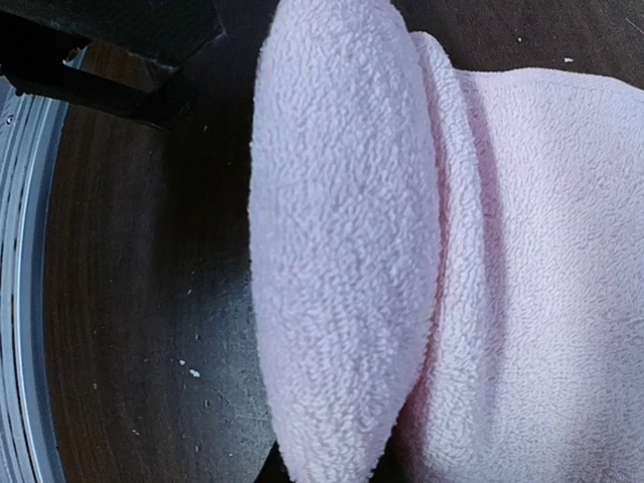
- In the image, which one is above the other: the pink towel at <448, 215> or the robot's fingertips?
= the pink towel at <448, 215>
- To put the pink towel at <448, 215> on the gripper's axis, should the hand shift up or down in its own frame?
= up
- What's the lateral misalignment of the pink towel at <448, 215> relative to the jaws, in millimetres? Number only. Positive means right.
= 27
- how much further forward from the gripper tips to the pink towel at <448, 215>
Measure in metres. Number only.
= 0.009
